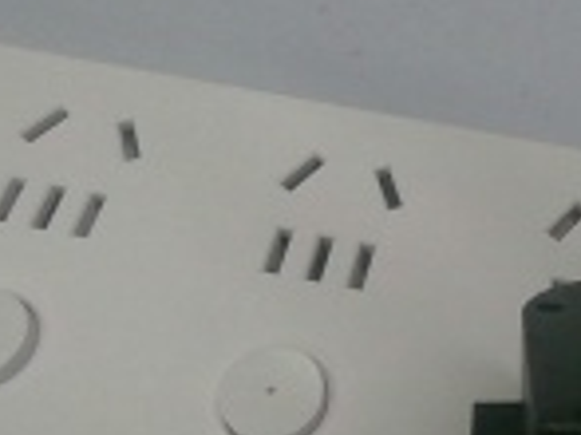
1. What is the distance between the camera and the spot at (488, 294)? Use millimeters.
122 millimeters
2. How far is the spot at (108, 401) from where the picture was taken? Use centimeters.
12.2 centimeters
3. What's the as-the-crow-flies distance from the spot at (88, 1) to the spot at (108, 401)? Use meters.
0.113 meters
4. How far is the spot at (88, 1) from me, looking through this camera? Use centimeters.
20.8 centimeters
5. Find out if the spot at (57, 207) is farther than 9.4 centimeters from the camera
yes
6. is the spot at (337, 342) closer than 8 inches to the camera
yes
